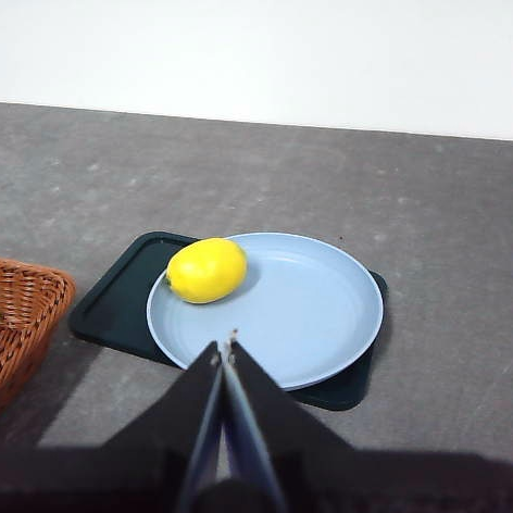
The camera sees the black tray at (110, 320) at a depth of 44.7 centimeters.
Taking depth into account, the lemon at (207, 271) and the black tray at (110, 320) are 10.4 centimeters apart.
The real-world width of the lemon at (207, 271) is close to 7.2 centimeters.
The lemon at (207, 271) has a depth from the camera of 42.0 centimeters.
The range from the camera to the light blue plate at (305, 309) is 43.7 centimeters.
